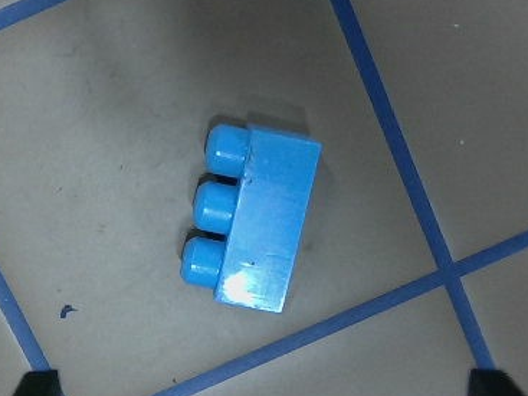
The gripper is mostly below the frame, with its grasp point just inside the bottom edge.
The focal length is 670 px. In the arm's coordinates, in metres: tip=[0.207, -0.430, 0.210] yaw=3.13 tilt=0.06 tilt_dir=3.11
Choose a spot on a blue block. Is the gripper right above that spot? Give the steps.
Blue block: pixel (256, 212)
Spot straight below the gripper: (219, 210)
Error right in the image: about 0.019 m
Error up in the image: about -0.001 m
Image right, in the arm's axes = (cos(yaw), sin(yaw)) = (cos(3.13), sin(3.13)) = (-1.000, 0.012)
Image up, in the arm's axes = (-sin(yaw), cos(yaw)) = (-0.012, -1.000)
Move = error right * image right + error up * image up = 0.019 * (-1.000, 0.012) + (-0.001) * (-0.012, -1.000) = (-0.019, 0.001) m
Target = tip + move = (0.207, -0.430) + (-0.019, 0.001) = (0.188, -0.429) m
Length of the move = sqrt((-0.019)^2 + 0.001^2) = 0.019 m
Lined up (within 0.02 m)? 0.019 < 0.02, so yes
